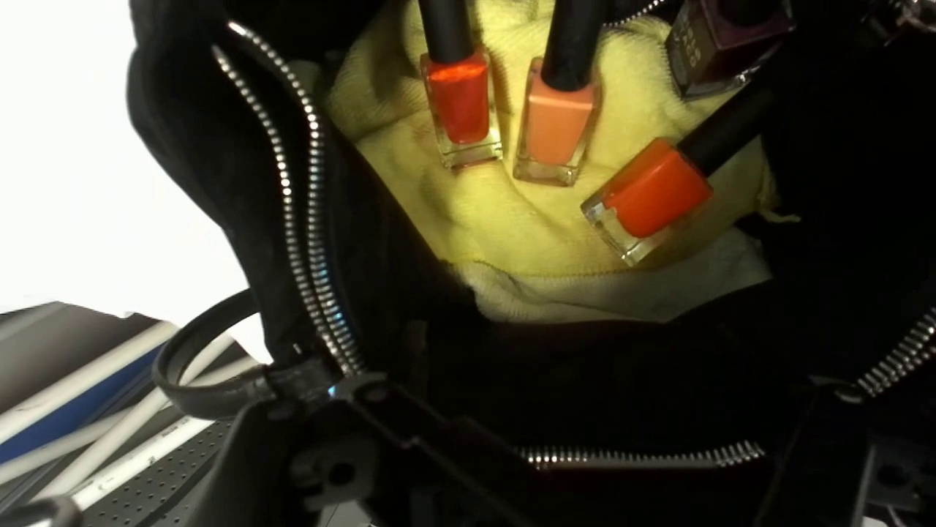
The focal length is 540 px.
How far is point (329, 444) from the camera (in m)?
0.110
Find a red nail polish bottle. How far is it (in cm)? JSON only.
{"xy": [456, 63], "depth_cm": 20.2}
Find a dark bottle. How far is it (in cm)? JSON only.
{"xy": [729, 31], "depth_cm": 17.7}
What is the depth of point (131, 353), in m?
0.822
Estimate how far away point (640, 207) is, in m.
0.205
